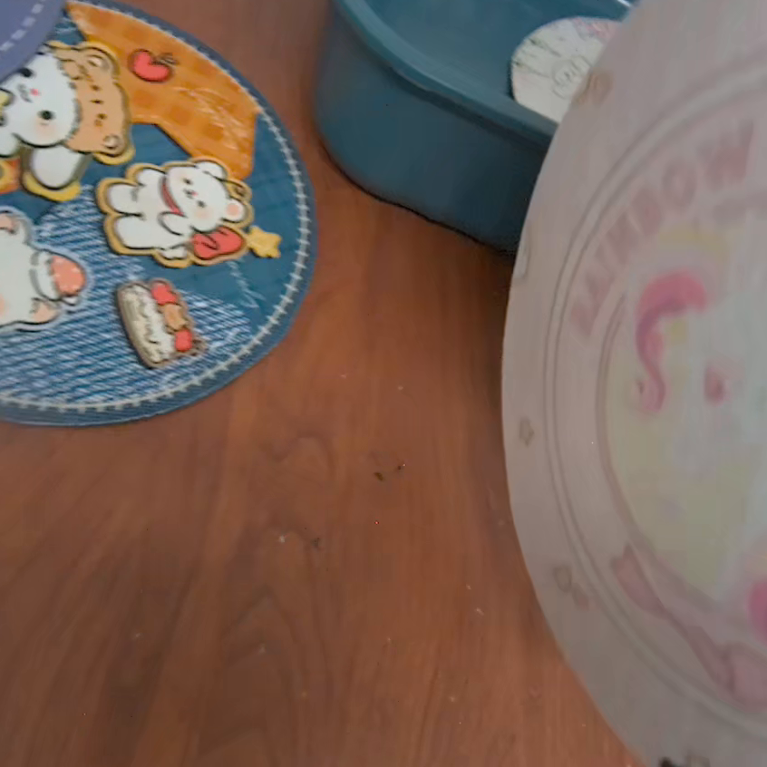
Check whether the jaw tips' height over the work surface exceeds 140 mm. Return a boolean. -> False.
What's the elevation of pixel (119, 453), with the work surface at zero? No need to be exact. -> About 0 mm.
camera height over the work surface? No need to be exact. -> About 194 mm.
